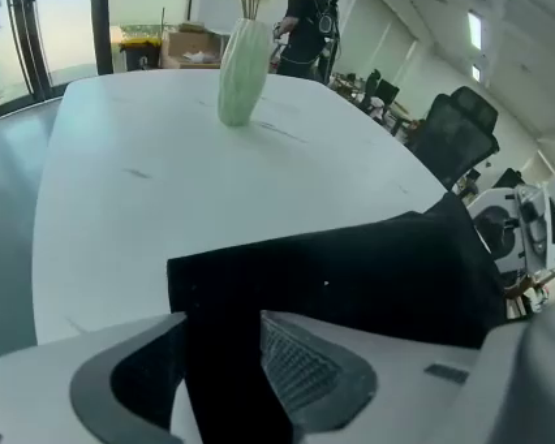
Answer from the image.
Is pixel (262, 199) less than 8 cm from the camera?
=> No.
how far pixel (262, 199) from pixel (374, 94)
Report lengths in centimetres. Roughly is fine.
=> 421 cm.
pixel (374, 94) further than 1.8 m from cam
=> Yes.
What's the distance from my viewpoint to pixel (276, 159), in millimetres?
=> 233 mm.
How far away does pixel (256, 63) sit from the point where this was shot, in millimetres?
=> 179 mm.
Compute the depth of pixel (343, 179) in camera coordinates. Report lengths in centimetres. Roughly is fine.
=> 26 cm.
